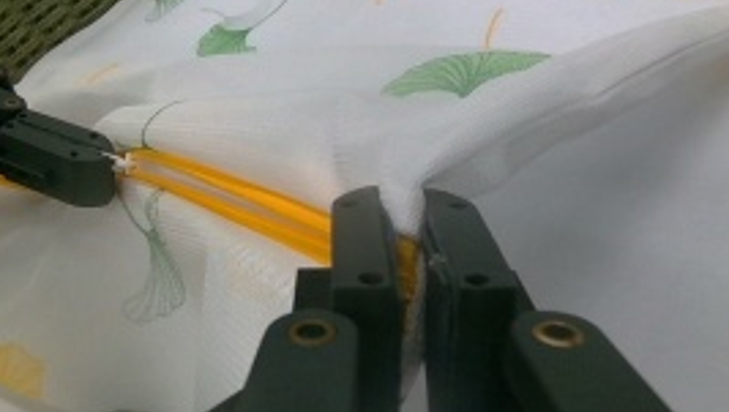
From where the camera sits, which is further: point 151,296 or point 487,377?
point 151,296

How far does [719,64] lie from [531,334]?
0.206 m

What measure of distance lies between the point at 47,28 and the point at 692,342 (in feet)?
1.360

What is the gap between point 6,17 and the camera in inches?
14.75

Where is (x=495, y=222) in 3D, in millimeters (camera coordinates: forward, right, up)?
(217, 47, -6)

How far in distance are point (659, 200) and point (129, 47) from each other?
1.080ft

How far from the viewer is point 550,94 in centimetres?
16.0

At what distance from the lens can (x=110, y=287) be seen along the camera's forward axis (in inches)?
9.78

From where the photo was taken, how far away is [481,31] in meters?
0.281

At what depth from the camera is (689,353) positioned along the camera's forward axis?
6.75 inches

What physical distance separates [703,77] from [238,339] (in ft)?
0.641

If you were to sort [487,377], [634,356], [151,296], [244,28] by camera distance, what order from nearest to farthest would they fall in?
[487,377] → [634,356] → [151,296] → [244,28]

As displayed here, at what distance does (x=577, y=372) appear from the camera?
6.7cm

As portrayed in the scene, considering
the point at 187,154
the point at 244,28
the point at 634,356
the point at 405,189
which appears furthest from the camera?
the point at 244,28

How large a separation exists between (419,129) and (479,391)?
0.090 m

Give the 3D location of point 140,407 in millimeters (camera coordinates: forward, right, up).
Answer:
(208, -80, -72)

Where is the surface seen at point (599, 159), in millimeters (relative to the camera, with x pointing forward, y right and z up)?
(220, 86, 17)

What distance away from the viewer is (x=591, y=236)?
203 millimetres

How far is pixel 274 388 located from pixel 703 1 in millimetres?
261

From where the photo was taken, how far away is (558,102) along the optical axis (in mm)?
161

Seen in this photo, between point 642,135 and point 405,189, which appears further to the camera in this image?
point 642,135

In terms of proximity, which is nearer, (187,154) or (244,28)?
(187,154)

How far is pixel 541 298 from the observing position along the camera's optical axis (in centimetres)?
19.4
